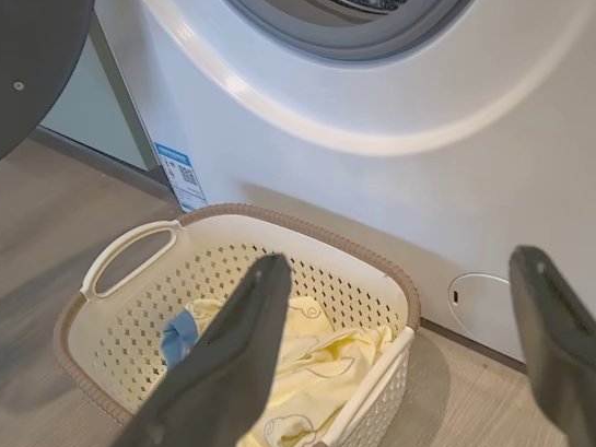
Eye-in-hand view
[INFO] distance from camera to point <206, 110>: 60.3 cm
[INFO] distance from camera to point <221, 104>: 57.3 cm
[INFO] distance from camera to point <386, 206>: 50.0 cm
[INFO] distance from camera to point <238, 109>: 55.7 cm
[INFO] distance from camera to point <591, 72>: 28.9 cm
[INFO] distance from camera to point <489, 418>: 51.1 cm
